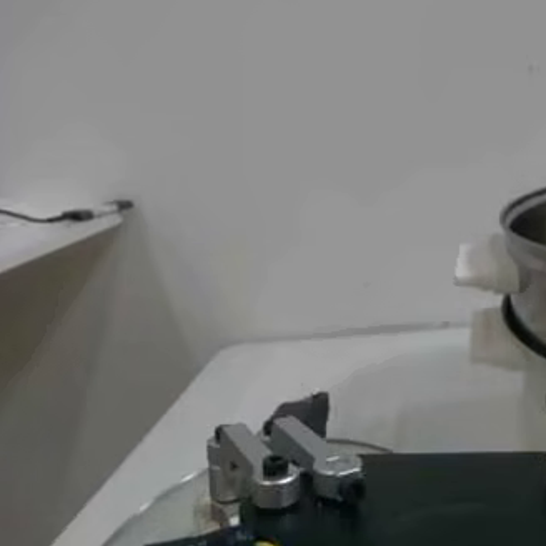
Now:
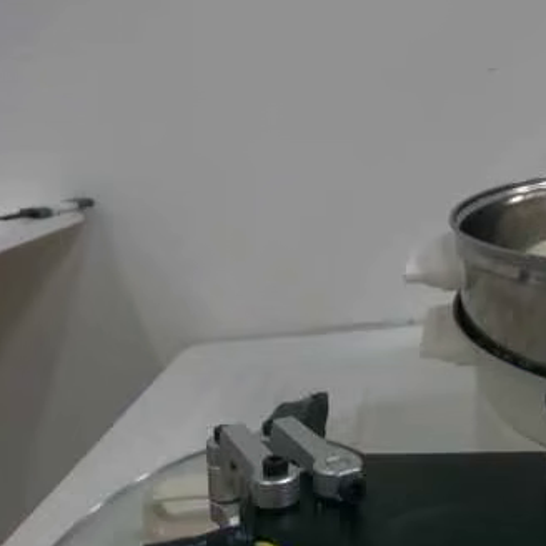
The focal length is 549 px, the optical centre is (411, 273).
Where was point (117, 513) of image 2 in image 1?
[162, 514]
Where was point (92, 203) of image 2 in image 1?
[131, 205]
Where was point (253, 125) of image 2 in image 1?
[290, 127]
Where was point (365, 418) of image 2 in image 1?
[408, 420]
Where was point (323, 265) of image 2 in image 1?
[359, 267]
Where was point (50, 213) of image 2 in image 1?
[91, 216]
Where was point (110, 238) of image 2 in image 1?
[149, 240]
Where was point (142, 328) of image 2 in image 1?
[179, 329]
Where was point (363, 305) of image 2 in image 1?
[399, 307]
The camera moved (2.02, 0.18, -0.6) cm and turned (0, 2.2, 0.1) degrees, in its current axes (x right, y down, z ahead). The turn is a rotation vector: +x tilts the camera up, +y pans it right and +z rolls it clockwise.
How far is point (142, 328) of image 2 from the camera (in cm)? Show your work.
Match in image 1: (179, 329)
Lens distortion: small
With the camera's turn undone = (179, 329) rotated by (0, -2.2, -0.1) degrees = (154, 330)
Parallax in x = 154 − 142 = 12 px
Pixels from centre = 154 − 411 = -257 px
Depth = (focal length × move right − pixels from centre × move ahead) / parallax = (549 × 2.02 − (-257) × (-0.6)) / 12 = (1108.98 − 154.2) / 12 = 954.78 / 12 = 79.6 cm
